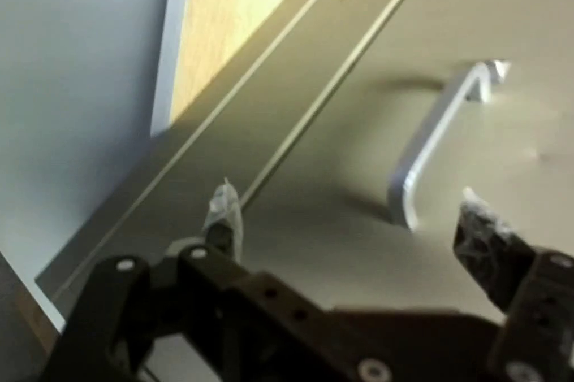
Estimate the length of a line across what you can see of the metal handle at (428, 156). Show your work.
Actual span ≈ 8.9 cm
Endpoints: (392, 218), (486, 61)
Span in the image = √((486 - 392)² + (218 - 61)²) = 183 px
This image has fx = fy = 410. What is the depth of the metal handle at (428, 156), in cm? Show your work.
Distance from the camera = focal length · actual span / span in the image = 410 · 8.9 / 183 = 19.9 cm
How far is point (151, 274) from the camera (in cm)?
11.1
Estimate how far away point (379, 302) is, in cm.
18.2
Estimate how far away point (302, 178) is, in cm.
24.2
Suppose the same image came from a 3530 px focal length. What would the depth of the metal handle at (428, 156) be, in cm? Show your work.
Distance from the camera = focal length · actual span / span in the image = 3530 · 8.9 / 183 = 171.7 cm
